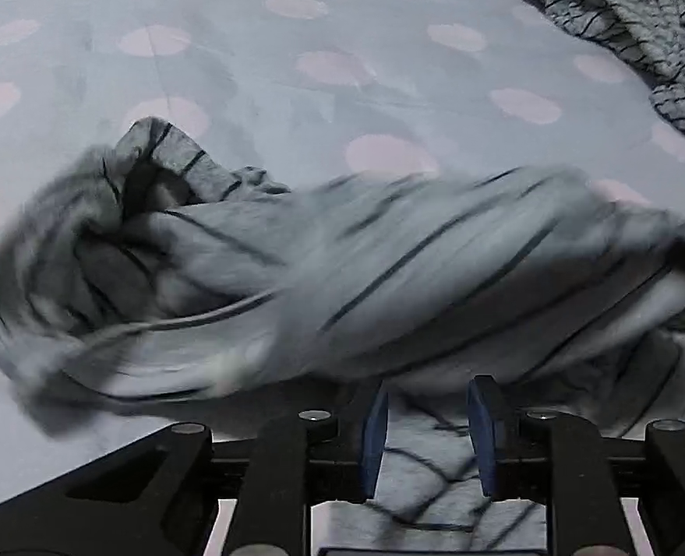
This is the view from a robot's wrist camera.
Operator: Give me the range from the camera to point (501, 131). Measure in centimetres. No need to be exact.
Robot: 48 centimetres
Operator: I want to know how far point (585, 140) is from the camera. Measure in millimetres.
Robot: 490 millimetres
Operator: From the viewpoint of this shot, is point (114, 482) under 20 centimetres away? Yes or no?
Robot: Yes
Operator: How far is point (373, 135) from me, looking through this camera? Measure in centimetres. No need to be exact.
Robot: 45 centimetres
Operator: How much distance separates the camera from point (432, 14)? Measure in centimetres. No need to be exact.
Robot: 64 centimetres
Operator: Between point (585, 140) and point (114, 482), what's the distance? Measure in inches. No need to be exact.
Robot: 20 inches
